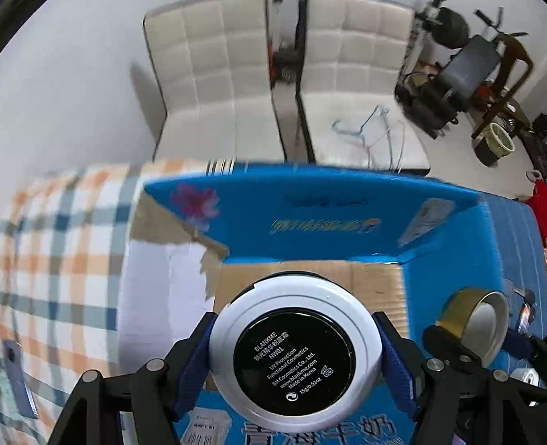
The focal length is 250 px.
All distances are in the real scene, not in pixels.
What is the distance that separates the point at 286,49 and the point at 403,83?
90.6 centimetres

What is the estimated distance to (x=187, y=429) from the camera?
0.16 m

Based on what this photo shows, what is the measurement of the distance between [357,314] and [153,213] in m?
0.19

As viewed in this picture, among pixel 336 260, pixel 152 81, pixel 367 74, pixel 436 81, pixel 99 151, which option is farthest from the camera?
pixel 436 81

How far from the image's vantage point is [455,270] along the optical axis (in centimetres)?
20.1

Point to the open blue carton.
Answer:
[332,225]

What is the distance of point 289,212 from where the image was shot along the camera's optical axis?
222mm

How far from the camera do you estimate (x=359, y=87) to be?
32.06 inches

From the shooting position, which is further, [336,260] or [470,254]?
[336,260]

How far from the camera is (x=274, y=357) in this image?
3.39 inches

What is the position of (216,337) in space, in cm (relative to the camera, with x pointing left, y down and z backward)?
(2.4, 4.6, -9.1)

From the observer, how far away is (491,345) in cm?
10.5

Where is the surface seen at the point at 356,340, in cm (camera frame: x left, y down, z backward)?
(-3.2, 4.6, -8.4)

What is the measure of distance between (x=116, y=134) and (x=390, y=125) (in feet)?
3.29

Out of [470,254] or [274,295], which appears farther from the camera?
[470,254]

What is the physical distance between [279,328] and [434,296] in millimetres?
222

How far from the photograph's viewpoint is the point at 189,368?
0.237 ft

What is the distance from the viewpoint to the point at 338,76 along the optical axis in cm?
77.7
